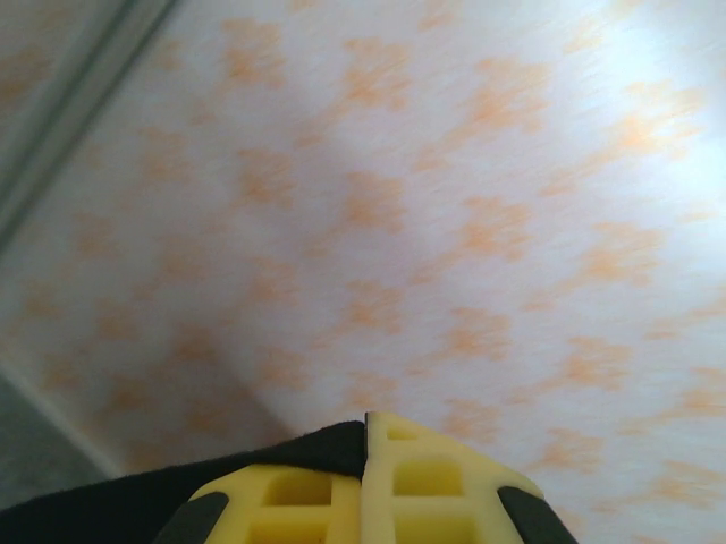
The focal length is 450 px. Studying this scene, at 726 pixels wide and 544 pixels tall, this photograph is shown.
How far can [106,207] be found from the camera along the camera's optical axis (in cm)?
41.9

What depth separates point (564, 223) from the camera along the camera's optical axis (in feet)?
1.068

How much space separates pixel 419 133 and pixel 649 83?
0.148m

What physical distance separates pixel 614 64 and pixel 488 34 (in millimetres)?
81

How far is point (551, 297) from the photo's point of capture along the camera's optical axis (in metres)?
0.349

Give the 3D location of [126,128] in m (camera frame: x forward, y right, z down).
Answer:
(0.382, -0.199, -0.125)

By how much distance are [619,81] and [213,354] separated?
414mm

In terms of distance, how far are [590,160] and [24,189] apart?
47.9 cm

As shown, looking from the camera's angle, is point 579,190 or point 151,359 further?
point 151,359

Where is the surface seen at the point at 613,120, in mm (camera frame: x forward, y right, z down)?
(293, 169, -101)

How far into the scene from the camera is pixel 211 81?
0.348m

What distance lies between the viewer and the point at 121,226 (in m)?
0.422

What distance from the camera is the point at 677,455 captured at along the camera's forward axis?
1.232 feet

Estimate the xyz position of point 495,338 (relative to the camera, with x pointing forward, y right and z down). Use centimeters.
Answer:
(37.5, 11.6, 5.5)

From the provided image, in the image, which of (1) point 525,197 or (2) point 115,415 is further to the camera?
(2) point 115,415

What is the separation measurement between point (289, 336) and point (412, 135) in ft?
0.705

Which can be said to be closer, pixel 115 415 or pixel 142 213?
pixel 142 213

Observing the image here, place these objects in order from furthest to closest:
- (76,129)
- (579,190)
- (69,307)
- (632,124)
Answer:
(69,307), (76,129), (579,190), (632,124)

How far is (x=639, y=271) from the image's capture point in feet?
1.068

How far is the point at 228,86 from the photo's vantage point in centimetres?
34.7

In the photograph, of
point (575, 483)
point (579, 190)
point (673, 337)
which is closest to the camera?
point (579, 190)

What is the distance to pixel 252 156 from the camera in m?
0.365

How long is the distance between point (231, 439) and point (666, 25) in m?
0.520
